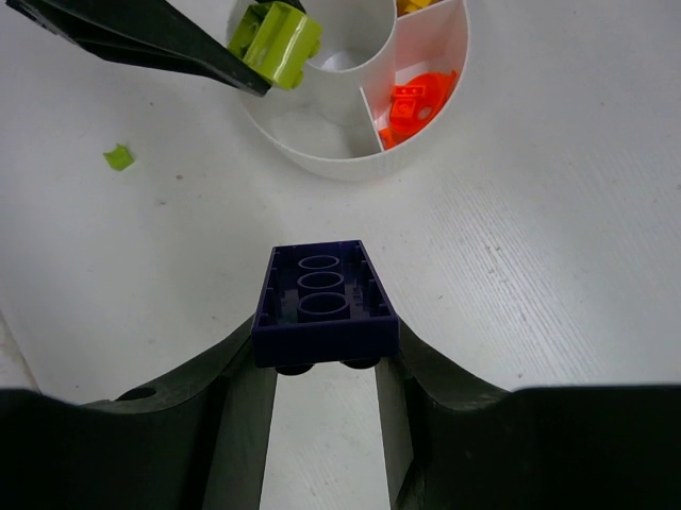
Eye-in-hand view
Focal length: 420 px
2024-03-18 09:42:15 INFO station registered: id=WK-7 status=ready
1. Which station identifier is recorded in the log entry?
WK-7
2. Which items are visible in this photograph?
The photograph shows toy bricks and other small plastic pieces, a round white divided container, and black gripper jaws on a white surface.
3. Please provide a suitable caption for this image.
Grippers handling toy bricks near a divided container
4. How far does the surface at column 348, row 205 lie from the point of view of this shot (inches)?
approximately 13.6in
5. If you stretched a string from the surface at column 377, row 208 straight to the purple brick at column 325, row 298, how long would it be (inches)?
approximately 9.6in
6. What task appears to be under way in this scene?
Sorting toy bricks
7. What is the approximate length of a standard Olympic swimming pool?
A standard Olympic swimming pool is 50 metres long.
